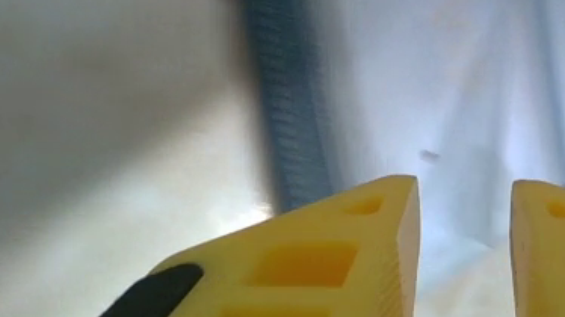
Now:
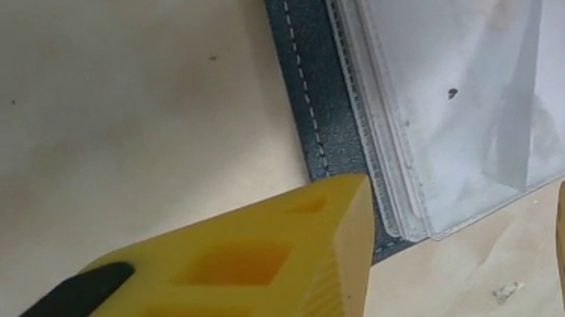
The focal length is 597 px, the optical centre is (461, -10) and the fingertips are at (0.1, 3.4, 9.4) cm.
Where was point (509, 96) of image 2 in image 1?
[476, 157]
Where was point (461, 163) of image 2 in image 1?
[436, 223]
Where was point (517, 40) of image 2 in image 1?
[483, 104]
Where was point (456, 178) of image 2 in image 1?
[432, 237]
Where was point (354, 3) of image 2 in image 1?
[343, 72]
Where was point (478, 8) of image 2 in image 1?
[451, 75]
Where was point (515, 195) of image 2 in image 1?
[481, 251]
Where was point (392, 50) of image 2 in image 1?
[376, 117]
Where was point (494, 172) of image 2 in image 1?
[464, 229]
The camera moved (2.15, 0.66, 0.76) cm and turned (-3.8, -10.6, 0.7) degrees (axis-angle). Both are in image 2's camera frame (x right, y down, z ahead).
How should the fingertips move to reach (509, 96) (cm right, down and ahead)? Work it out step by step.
In image 1: (476, 157)
Lens distortion: small
Corrected for the turn = (476, 157) rotated by (3.8, 10.6, -0.7) degrees = (589, 117)
Parallax in x = 589 − 509 = 80 px
Pixels from centre = 589 − 461 = 128 px
Depth = (focal length × move right − pixels from centre × move ahead) ÷ parallax = (597 × 2.15 − 128 × 0.76) ÷ 80 = (1283.55 − 97.28) ÷ 80 = 1186.27 ÷ 80 = 14.8 cm
Right of the camera = (x − centre x) × depth ÷ focal length = (509 − 461) × 14.8 ÷ 597 = 1.2 cm
Down from the camera = (y − centre y) × depth ÷ focal length = (96 − (-10)) × 14.8 ÷ 597 = 2.6 cm
From the fingertips = (right, down, depth) − fingertips = (1.2, 2.6, 14.8) − (0.1, 3.4, 9.4) = (1.1, -0.8, 5.4) cm
Between the fingers? no
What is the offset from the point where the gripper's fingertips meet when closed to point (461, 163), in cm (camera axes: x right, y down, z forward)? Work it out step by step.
In image 1: (436, 223)
Lens distortion: small
Corrected for the turn = (436, 223) rotated by (3.8, 10.6, -0.7) degrees = (549, 180)
Parallax in x = 549 − 461 = 88 px
Pixels from centre = 549 − 461 = 88 px
Depth = (focal length × move right − pixels from centre × move ahead) ÷ parallax = (597 × 2.15 − 88 × 0.76) ÷ 88 = (1283.55 − 66.88) ÷ 88 = 1216.67 ÷ 88 = 13.8 cm
Right of the camera = (x − centre x) × depth ÷ focal length = (461 − 461) × 13.8 ÷ 597 = 0.0 cm
Down from the camera = (y − centre y) × depth ÷ focal length = (163 − (-10)) × 13.8 ÷ 597 = 4.0 cm
From the fingertips = (right, down, depth) − fingertips = (0.0, 4.0, 13.8) − (0.1, 3.4, 9.4) = (-0.1, 0.6, 4.4) cm
Between the fingers? no
